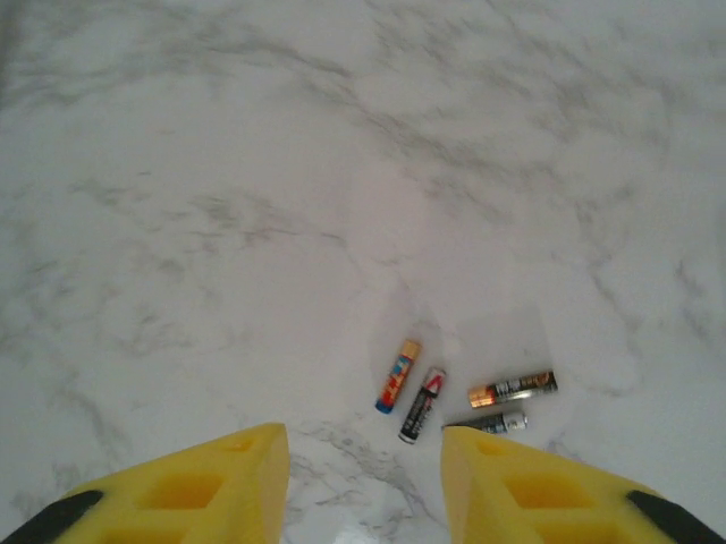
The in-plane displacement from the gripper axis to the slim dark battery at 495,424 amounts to 6.5 cm right and 9.1 cm down.
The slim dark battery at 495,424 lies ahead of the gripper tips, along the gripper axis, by 10.5 cm.
